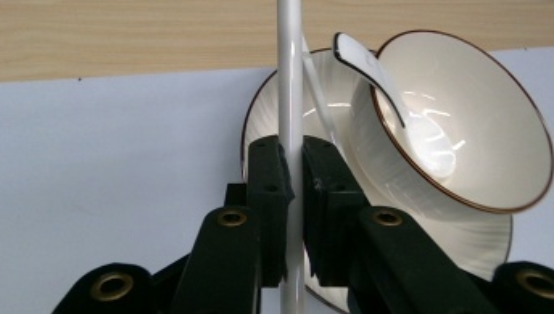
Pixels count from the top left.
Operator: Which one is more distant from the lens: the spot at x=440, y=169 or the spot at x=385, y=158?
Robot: spot at x=440, y=169
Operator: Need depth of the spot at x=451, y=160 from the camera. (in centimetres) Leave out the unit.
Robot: 22.9
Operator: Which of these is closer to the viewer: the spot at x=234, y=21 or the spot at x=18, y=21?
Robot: spot at x=18, y=21
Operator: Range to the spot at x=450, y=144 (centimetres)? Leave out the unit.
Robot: 23.0
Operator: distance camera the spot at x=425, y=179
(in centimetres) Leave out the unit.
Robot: 16.4
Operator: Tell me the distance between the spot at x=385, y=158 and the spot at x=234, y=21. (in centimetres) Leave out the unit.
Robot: 18.7
